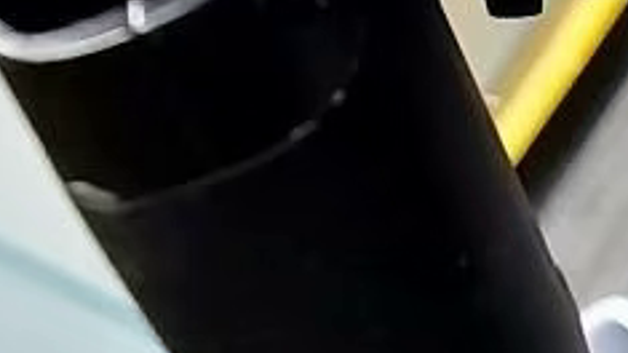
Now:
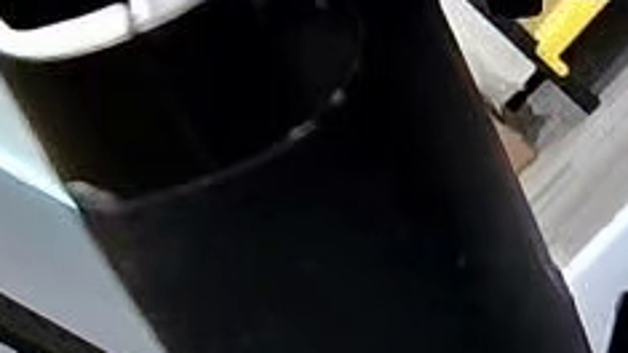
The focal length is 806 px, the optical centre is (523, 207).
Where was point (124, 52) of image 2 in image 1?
on the gripper
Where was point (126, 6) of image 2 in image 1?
on the gripper
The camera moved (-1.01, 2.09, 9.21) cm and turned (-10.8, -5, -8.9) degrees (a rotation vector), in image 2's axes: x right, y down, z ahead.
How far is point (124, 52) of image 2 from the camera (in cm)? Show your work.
Same point in image 1: it moves with the camera, so can't triangulate
Depth by eye ≈ 5.5 cm
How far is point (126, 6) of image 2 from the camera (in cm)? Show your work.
Same point in image 1: it moves with the camera, so can't triangulate
Depth by eye ≈ 5.6 cm
